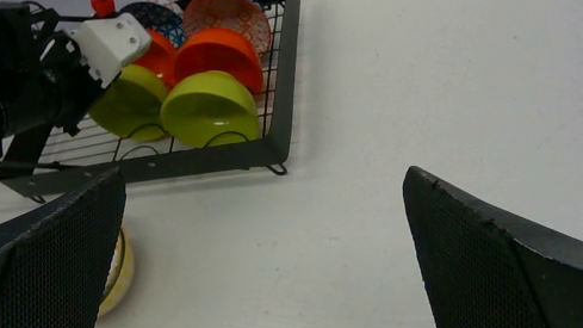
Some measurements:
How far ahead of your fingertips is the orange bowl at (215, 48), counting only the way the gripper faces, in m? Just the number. 0.313
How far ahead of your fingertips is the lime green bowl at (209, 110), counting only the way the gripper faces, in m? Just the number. 0.262
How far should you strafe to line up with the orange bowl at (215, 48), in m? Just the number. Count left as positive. 0.059
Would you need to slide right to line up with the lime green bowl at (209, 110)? No
